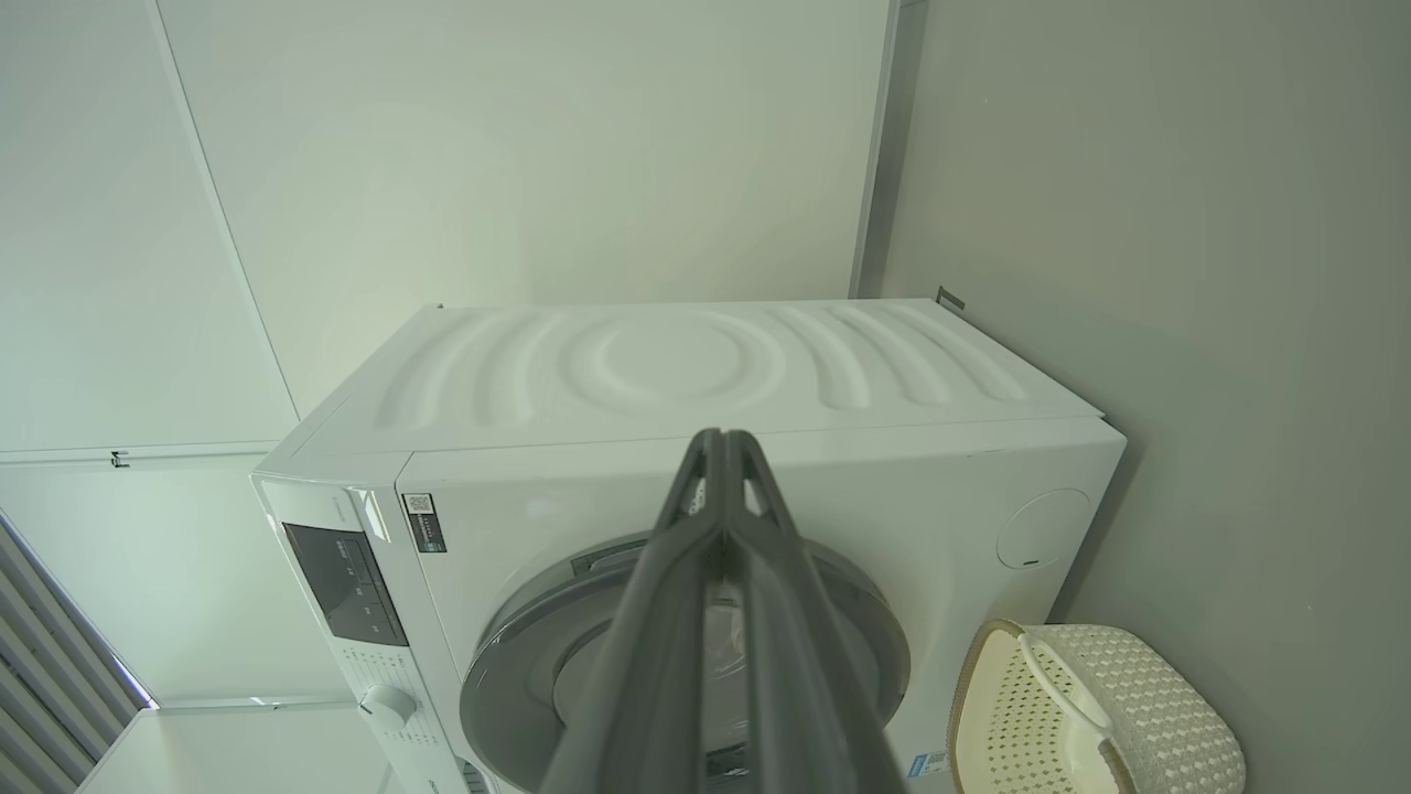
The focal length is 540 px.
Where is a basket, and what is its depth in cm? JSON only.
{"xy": [1080, 718], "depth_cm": 41.7}
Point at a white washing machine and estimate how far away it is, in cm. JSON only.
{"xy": [463, 486], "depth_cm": 41.0}
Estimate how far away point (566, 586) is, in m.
0.44
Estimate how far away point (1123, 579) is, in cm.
50.1
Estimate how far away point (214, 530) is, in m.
1.09
